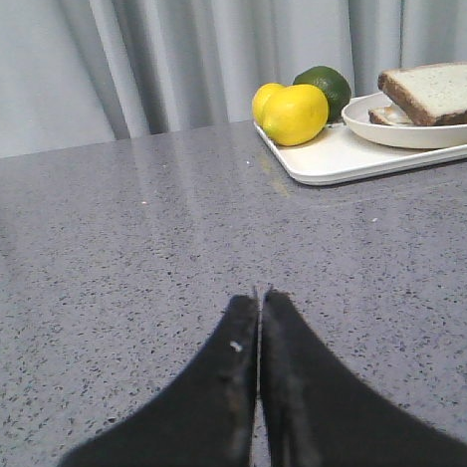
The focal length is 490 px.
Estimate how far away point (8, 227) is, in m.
0.440
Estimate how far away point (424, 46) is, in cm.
70.8
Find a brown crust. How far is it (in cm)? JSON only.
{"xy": [395, 92], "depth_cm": 47.9}
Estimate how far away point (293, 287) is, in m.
0.278
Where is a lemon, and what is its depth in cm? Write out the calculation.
Location: (296, 110)
Endpoints: (263, 115), (327, 115)
Span in pixels = 327 − 263 = 64 px
True span ≈ 7.0 cm
Distance from the camera = focal length × true span / span in pixels = 490 × 7.0 / 64 = 53.6 cm
